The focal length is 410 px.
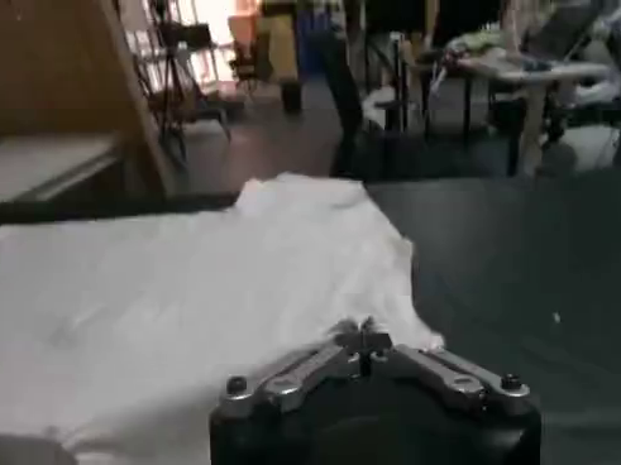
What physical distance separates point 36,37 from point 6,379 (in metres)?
1.46

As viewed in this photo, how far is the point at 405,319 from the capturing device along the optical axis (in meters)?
0.36

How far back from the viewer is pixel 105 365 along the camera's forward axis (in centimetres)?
36.4

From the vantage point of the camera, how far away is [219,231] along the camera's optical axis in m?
0.58

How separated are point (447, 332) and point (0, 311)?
0.47 m

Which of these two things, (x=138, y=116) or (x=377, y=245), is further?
(x=138, y=116)

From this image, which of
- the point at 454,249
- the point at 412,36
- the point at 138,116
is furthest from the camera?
the point at 412,36

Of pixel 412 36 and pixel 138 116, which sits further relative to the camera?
pixel 412 36

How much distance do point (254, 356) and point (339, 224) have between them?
252 millimetres

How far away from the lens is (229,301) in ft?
1.41

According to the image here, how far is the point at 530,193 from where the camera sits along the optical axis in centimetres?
56.5

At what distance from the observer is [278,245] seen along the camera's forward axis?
0.53 metres

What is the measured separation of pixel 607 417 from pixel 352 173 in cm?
157.4

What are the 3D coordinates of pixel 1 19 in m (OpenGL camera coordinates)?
(-0.998, 0.690, -1.414)

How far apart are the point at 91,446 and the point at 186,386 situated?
0.233ft

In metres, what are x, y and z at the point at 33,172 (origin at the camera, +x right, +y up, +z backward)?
(-0.698, 0.152, -1.089)

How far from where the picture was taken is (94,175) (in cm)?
122.0

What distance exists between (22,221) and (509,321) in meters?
0.77

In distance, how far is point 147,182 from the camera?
1.36m

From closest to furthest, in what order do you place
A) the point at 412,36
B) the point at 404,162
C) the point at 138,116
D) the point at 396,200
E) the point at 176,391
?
the point at 176,391 < the point at 396,200 < the point at 138,116 < the point at 404,162 < the point at 412,36

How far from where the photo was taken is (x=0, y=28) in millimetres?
1427

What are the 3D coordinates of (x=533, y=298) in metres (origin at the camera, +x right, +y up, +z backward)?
(0.207, -0.061, -0.367)

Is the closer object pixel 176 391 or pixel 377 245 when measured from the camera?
pixel 176 391
